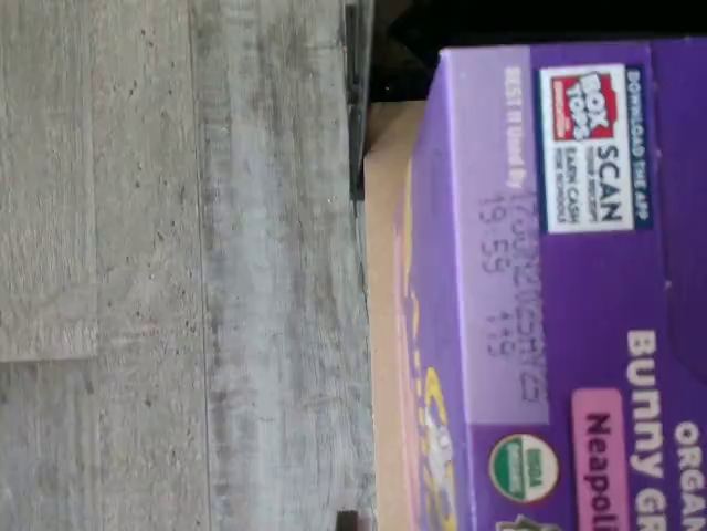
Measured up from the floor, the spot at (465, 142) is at 10.8 inches.
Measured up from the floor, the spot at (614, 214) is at 10.9 inches.
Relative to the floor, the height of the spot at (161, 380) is 0.0 inches.
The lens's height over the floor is 14.6 inches.
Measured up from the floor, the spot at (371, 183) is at 2.9 inches.
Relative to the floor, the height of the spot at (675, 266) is 10.9 inches.
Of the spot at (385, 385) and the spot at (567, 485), the spot at (567, 485) is higher.
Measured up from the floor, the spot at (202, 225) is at 0.0 inches.
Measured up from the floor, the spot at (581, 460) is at 10.8 inches.
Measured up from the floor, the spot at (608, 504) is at 10.8 inches.
